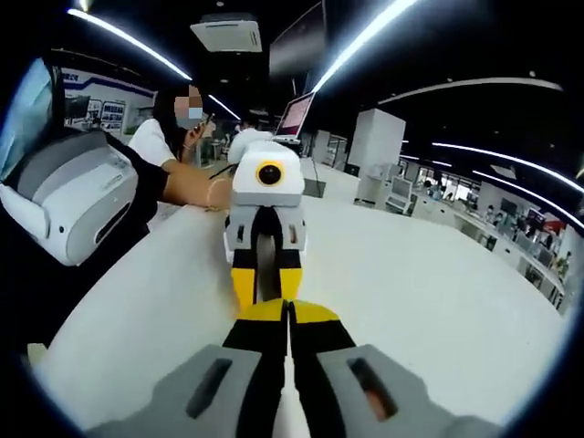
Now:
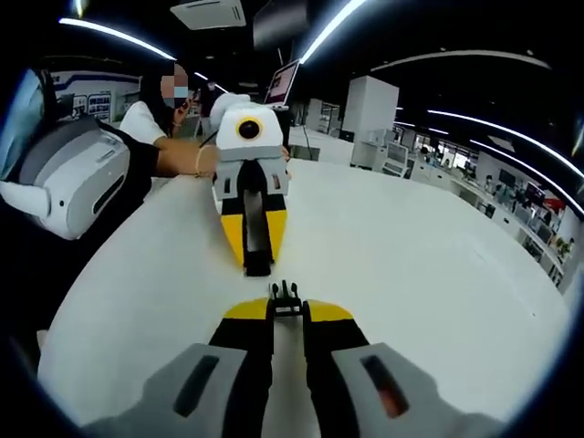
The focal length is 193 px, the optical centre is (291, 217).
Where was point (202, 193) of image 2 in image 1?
[211, 232]
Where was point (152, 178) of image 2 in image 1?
[158, 202]
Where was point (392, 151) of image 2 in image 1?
[396, 186]
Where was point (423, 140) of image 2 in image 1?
[427, 172]
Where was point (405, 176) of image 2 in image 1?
[408, 211]
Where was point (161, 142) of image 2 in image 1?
[171, 166]
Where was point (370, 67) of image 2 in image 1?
[378, 101]
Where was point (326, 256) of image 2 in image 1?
[332, 306]
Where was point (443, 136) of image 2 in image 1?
[446, 168]
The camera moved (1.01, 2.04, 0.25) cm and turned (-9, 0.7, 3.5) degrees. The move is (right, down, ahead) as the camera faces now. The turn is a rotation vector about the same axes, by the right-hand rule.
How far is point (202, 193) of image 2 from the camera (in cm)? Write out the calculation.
Same point in image 1: (211, 232)
Lens distortion: too large to triangulate
Depth by eye ≈ 29.3 cm
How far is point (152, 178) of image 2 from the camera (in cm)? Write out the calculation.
Same point in image 1: (158, 202)
Lens distortion: too large to triangulate
Depth by eye ≈ 36.6 cm
